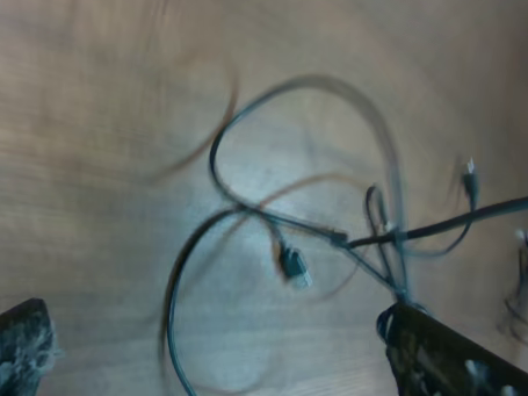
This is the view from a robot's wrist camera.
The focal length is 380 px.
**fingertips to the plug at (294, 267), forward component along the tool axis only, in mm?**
144

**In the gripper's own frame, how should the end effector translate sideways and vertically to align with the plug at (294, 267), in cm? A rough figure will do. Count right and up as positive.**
[5, -10]

